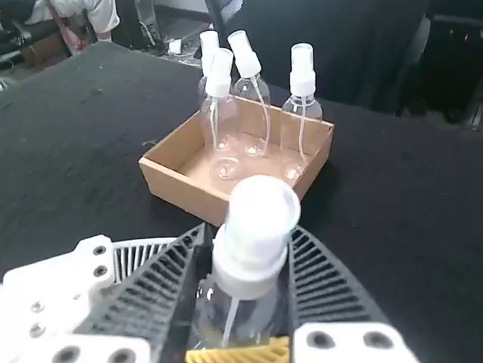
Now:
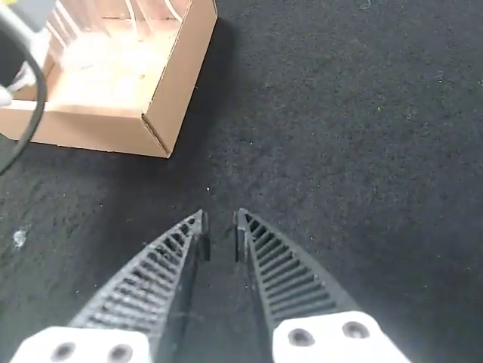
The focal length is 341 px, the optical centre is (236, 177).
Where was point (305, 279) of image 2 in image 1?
on the gripper
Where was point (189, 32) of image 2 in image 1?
[313, 171]
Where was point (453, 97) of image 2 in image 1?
out of view
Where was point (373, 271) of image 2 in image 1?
out of view
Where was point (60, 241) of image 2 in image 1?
hidden
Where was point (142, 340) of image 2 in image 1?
on the gripper
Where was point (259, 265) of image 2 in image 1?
on the gripper
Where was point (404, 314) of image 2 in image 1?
out of view
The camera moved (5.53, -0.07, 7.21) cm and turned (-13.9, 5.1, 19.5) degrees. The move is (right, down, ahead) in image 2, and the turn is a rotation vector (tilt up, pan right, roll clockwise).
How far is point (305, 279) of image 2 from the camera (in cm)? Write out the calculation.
Same point in image 1: it moves with the camera, so can't triangulate
Depth by eye ≈ 9.7 cm
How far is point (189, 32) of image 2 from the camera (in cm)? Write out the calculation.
Same point in image 1: (313, 171)
Lens distortion: small
Corrected for the turn = (313, 171) rotated by (13.9, -5.1, -19.5) degrees = (264, 67)
Shift in x = 264 - 189 = 75 px
Pixels from centre = 264 - 236 = 28 px
Depth = (focal length * move right - pixels from centre * move ahead) / shift = (341 * 5.53 - 28 * 7.21) / 75 = (1885.73 - 201.88) / 75 = 1683.85 / 75 = 22.5 cm
